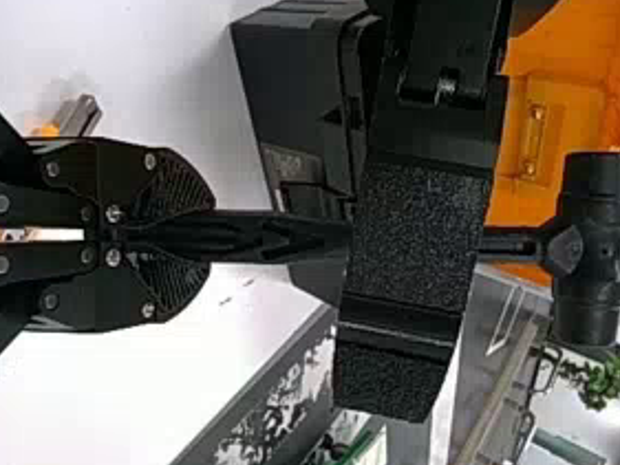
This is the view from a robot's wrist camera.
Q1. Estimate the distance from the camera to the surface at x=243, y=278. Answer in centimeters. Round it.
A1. 56

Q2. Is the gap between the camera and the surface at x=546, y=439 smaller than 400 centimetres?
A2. no

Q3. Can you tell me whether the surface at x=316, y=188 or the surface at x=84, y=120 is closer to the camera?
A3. surface at x=84, y=120

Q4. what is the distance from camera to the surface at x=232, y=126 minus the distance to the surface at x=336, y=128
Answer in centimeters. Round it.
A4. 8

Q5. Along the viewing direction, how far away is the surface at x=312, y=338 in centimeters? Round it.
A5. 224

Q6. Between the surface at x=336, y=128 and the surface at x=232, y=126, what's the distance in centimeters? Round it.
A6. 13

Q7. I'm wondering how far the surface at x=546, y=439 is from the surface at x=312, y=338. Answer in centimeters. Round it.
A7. 940

